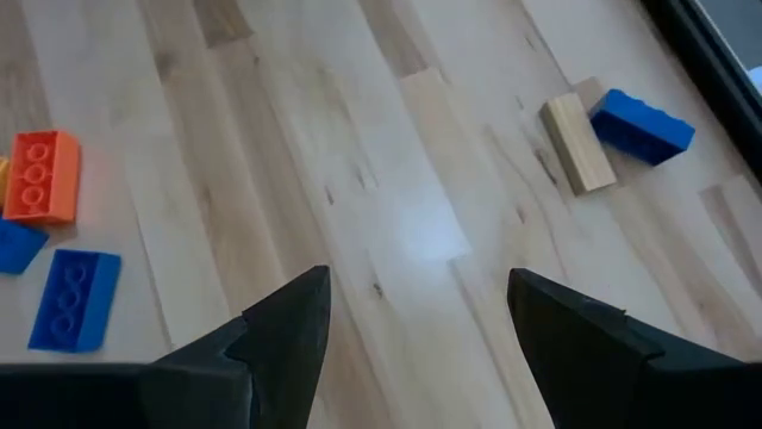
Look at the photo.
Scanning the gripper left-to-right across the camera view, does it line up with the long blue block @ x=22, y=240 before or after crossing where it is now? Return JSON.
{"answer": "before"}
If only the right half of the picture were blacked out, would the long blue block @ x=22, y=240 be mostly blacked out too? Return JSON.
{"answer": "no"}
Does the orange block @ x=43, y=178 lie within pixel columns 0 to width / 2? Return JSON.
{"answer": "yes"}
